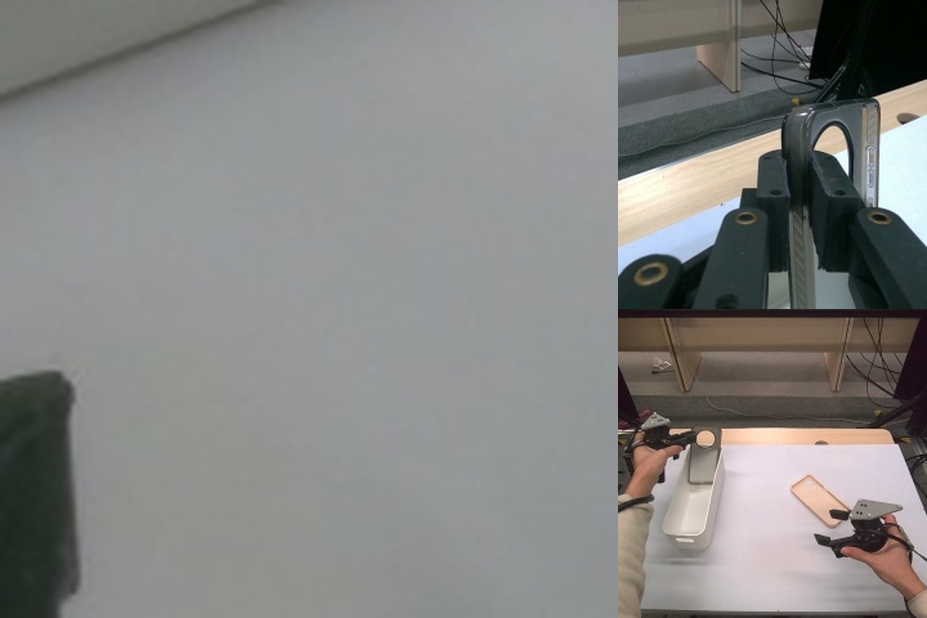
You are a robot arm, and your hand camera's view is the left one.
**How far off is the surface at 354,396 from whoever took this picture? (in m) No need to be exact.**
About 0.24 meters.

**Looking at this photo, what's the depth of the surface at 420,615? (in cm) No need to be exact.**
About 20 centimeters.

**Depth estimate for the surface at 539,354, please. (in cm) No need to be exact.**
About 25 centimeters.

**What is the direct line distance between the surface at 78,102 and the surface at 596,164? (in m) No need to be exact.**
About 0.17 meters.

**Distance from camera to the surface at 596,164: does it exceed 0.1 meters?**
Yes.

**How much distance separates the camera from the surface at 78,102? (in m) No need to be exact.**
About 0.34 meters.

